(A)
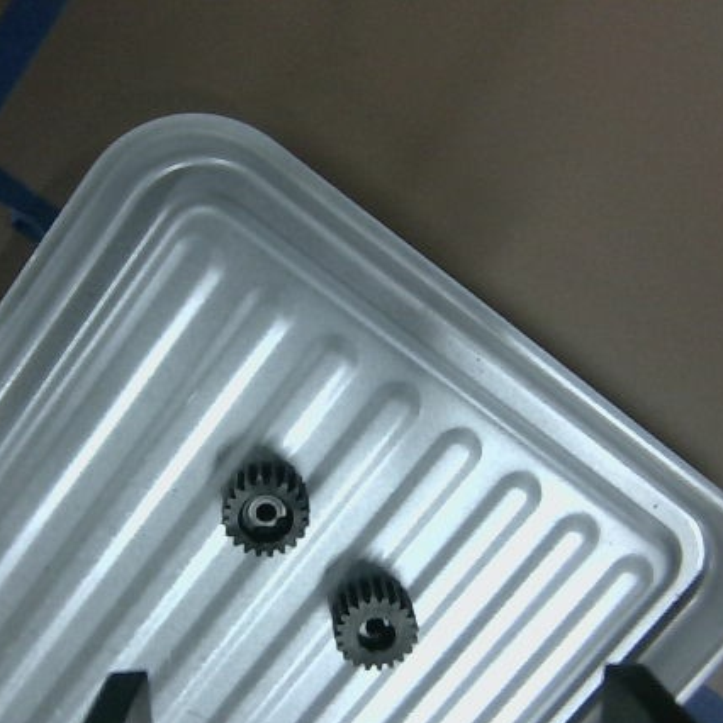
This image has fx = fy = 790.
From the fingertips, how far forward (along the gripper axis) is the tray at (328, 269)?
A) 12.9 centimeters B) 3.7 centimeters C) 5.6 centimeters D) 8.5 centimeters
B)

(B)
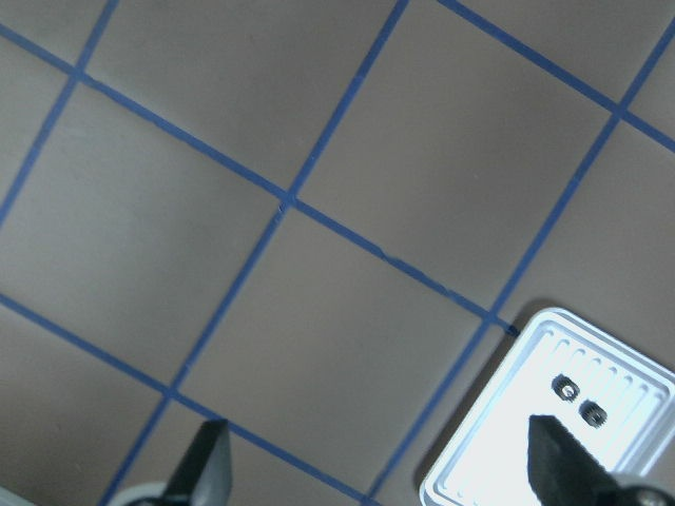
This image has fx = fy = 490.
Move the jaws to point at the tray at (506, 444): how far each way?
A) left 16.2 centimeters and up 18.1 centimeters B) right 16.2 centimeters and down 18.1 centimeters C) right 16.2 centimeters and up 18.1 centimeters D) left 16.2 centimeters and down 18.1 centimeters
B)

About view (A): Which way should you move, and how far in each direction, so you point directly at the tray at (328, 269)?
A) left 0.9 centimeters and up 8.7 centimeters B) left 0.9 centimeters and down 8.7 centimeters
A)

